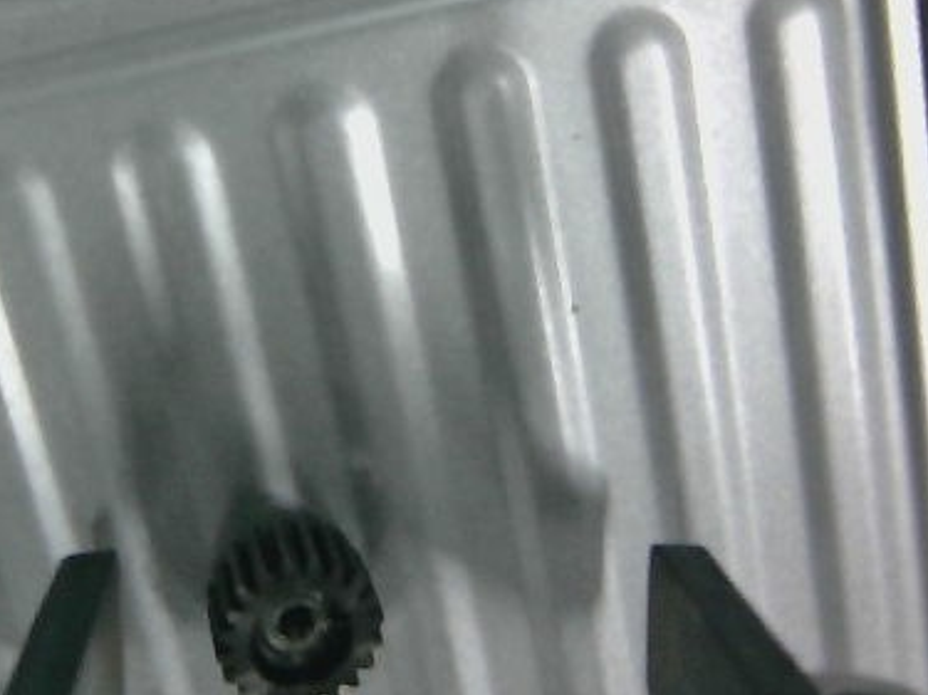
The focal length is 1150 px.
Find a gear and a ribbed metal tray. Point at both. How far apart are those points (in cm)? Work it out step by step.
Gear: pixel (293, 602), depth ~ 14.6 cm
Ribbed metal tray: pixel (446, 184), depth ~ 14.6 cm
Gap in the image plane ~ 5.7 cm
Depth gap = 14.6 - 14.6 = 0.0 cm
Total distance = sqrt(gap in the image plane**2 + depth gap**2) = sqrt(5.7**2 + 0.0**2) = 5.7 cm
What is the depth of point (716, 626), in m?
0.13
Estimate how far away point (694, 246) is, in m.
0.15
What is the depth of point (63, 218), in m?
0.14
